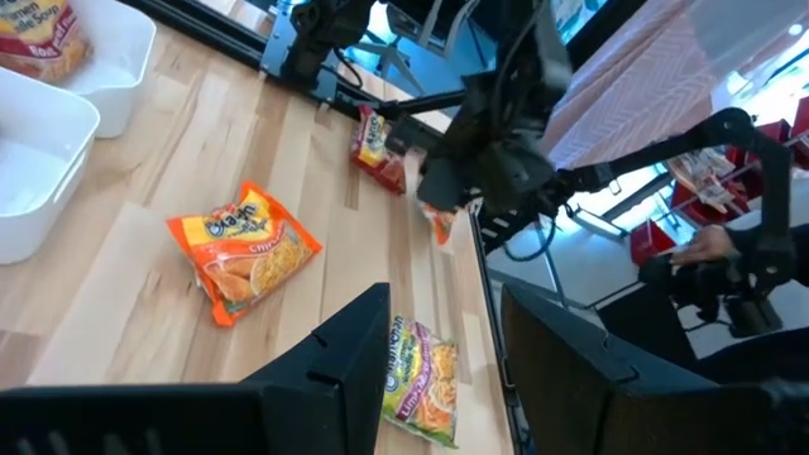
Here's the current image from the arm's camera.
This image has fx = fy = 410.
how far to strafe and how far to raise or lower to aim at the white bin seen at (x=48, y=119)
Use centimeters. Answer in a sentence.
Move 33.4 cm to the left and 2.6 cm up to align with the white bin seen at (x=48, y=119).
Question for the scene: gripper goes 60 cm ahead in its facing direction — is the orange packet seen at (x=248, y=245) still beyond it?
No.
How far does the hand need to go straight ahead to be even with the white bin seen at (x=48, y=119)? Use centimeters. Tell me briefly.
Something like 27.9 cm.
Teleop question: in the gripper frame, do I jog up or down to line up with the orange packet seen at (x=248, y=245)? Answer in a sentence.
For pointing at the orange packet seen at (x=248, y=245), the required vertical shift in the tool frame is down.
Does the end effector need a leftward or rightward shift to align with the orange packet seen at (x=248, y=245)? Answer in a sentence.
That's left.
